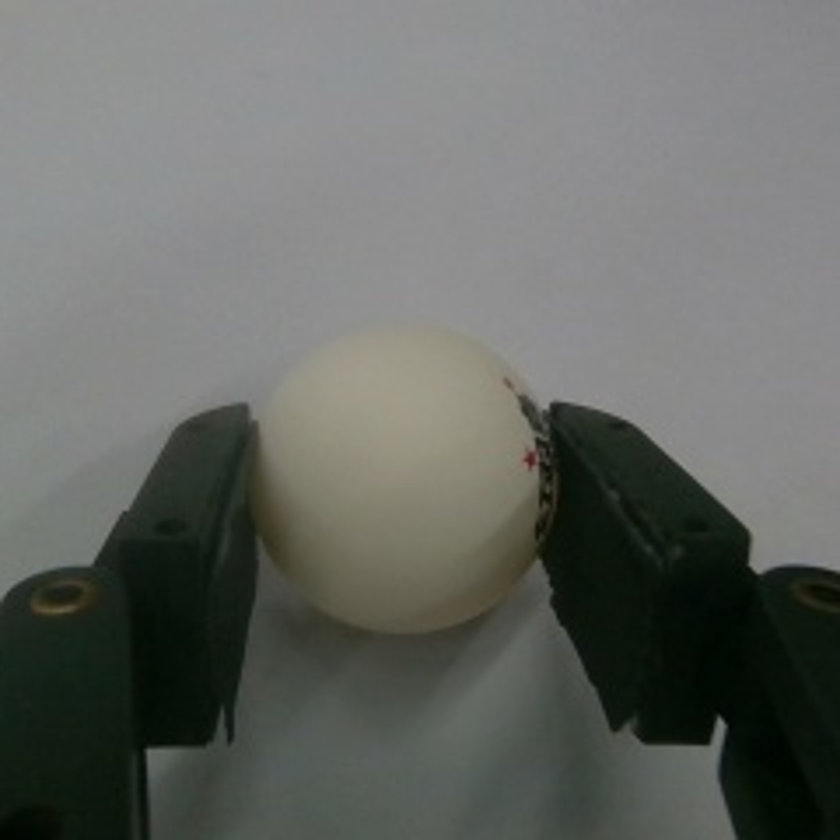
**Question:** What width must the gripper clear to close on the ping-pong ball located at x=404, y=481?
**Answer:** around 32 millimetres

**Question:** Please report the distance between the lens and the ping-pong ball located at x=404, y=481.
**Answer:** around 71 millimetres

